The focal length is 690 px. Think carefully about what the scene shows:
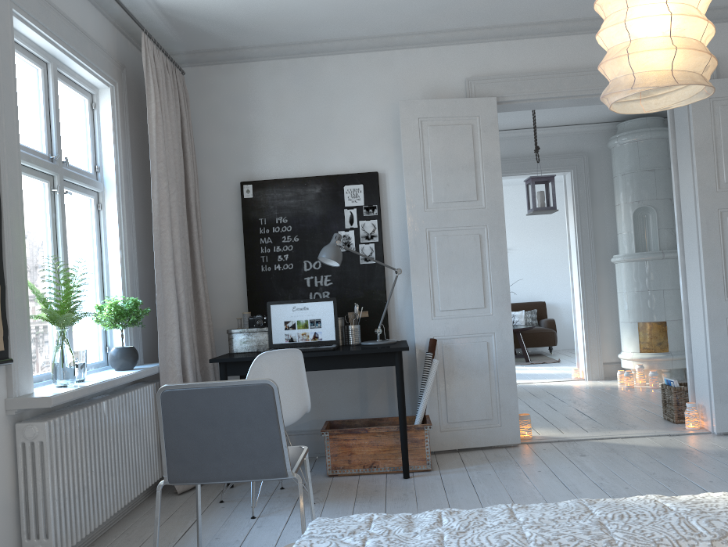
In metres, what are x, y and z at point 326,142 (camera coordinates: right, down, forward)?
(-0.26, -0.91, 4.81)

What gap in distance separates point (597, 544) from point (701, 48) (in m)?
1.49

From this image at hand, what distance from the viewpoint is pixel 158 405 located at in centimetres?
238

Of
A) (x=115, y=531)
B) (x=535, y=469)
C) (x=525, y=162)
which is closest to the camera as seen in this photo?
(x=115, y=531)

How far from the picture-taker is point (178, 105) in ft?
14.7

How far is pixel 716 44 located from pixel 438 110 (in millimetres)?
1939

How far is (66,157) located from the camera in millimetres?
3481

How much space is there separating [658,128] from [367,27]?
13.0 ft

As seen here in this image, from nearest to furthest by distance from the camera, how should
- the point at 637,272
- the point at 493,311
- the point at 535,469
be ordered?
the point at 535,469
the point at 493,311
the point at 637,272

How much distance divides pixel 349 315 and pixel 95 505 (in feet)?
6.55

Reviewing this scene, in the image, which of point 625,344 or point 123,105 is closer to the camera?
point 123,105

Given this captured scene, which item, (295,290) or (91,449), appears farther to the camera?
(295,290)

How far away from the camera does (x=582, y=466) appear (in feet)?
13.2

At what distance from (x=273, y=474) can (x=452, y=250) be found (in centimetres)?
252

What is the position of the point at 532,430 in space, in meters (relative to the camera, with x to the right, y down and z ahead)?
(1.24, 1.16, 5.11)

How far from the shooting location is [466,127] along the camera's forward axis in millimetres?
4666

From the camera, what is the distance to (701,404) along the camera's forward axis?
4781mm

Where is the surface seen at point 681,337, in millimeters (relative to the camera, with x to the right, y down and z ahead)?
(3214, 650, 7040)

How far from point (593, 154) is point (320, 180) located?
13.8 feet

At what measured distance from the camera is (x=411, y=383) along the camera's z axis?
15.5 ft

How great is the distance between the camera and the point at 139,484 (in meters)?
3.58

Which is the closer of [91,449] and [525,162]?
[91,449]

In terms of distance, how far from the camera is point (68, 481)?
2843 mm
